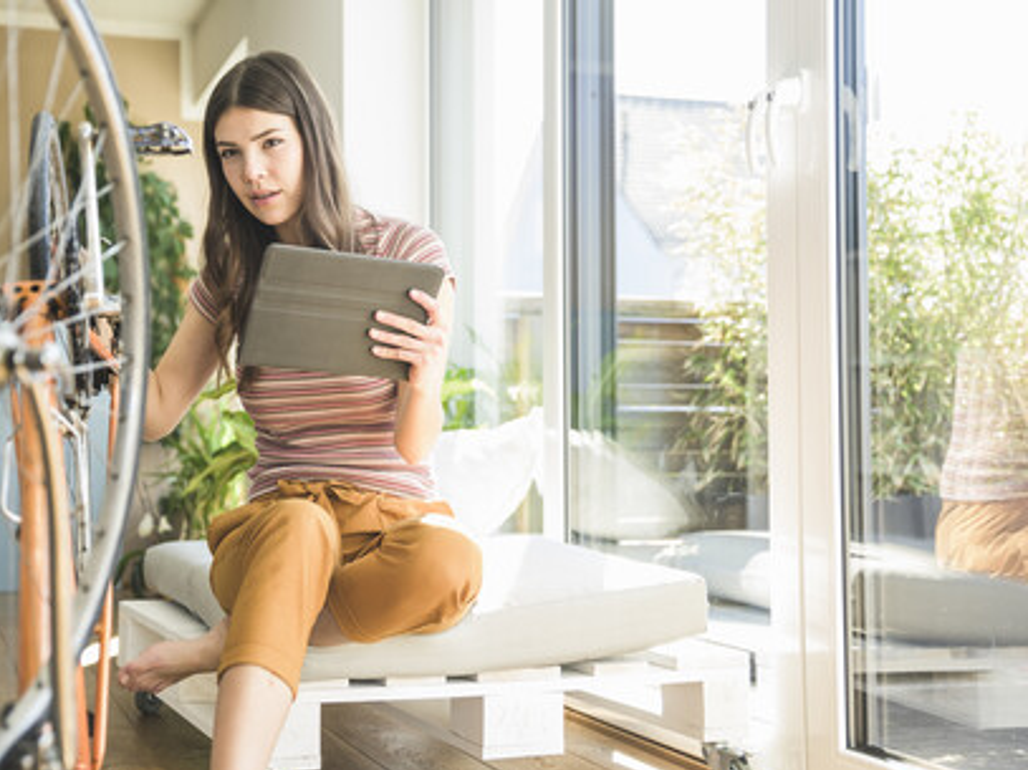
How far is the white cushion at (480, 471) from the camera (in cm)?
291.0
